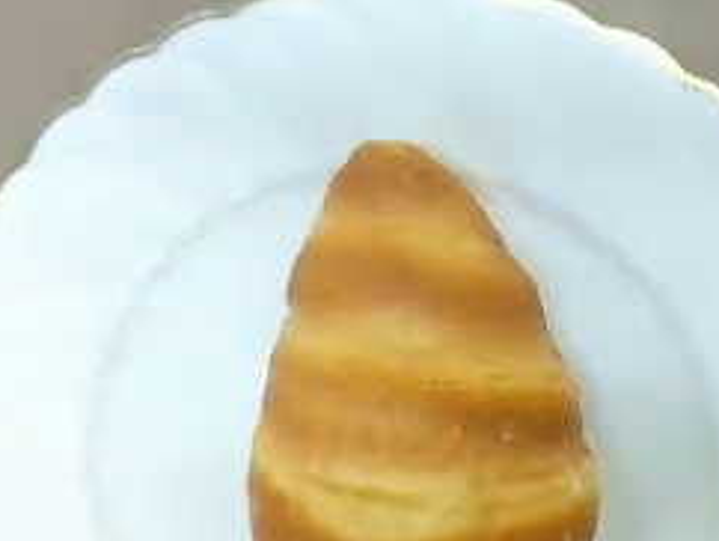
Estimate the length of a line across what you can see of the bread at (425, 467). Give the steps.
Actual size ≈ 6.5 cm
Opposite edges: (253, 509), (579, 431)
Size in the image = √((579 − 253)² + (509 − 431)²) = 335 px
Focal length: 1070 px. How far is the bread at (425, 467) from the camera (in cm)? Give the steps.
Distance = focal length × actual size ÷ size in the image = 1070 × 6.5 ÷ 335 = 20.8 cm
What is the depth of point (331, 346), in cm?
20.4
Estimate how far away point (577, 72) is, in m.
0.211
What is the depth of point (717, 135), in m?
0.208
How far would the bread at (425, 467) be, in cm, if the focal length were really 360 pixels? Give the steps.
Distance = focal length × actual size ÷ size in the image = 360 × 6.5 ÷ 335 = 7.0 cm
